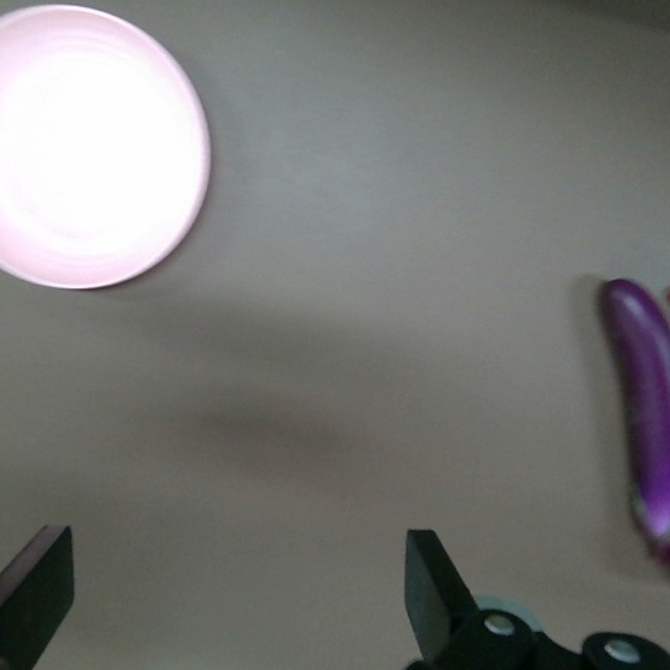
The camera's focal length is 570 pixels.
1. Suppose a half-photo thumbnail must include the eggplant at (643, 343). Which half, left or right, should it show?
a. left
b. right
b
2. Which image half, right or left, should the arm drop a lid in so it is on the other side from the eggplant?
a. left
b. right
a
